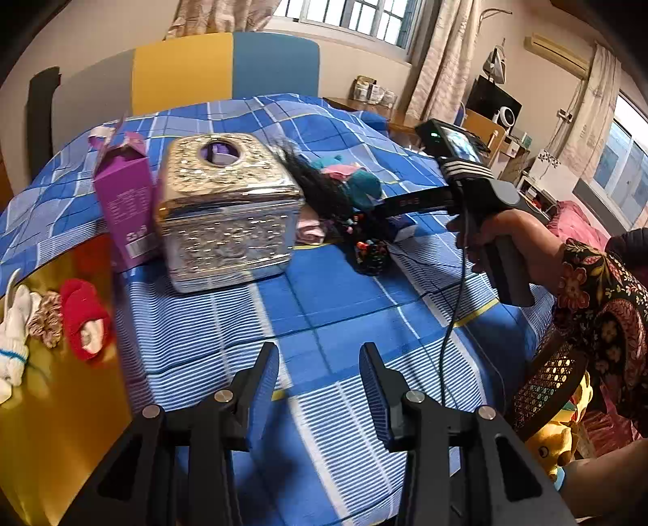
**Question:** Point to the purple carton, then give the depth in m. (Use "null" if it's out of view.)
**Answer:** (126,202), 0.175 m

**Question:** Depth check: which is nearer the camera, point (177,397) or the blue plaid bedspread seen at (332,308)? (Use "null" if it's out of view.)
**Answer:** That's point (177,397).

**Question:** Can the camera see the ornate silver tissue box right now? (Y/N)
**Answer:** Y

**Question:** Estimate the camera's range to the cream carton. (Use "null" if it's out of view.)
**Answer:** null

